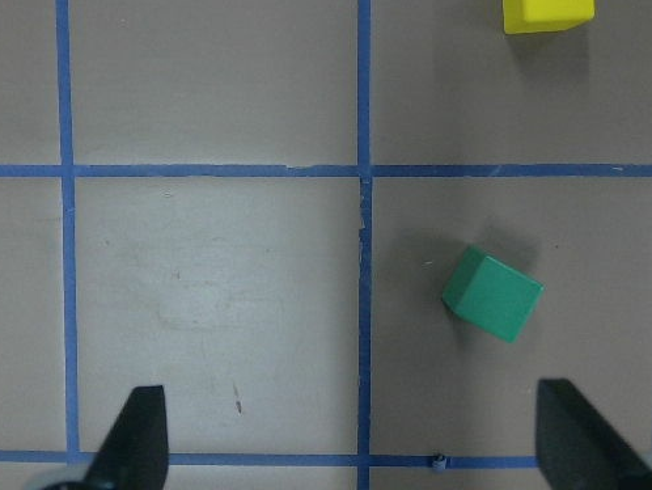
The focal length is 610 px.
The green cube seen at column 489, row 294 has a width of 6 cm.
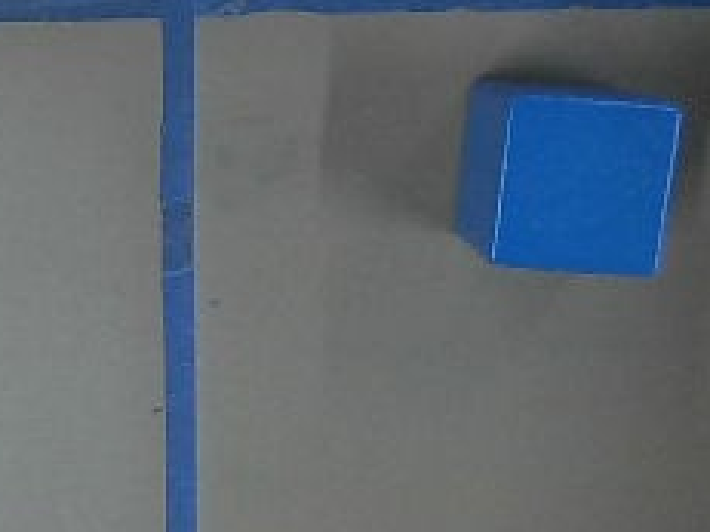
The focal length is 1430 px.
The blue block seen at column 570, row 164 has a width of 6 cm.
